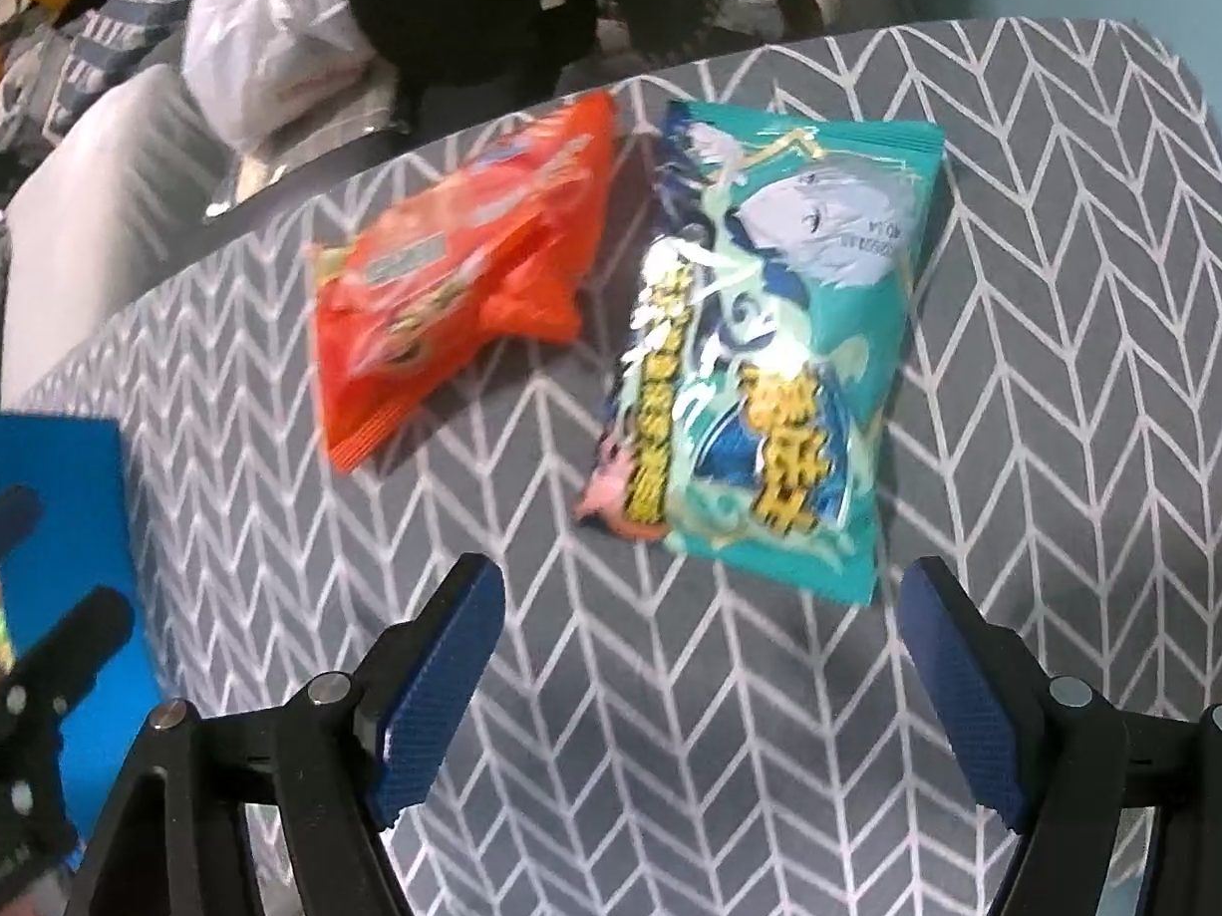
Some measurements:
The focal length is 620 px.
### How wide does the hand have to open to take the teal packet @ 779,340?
Around 87 mm

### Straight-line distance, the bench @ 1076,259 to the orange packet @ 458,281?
Around 210 mm

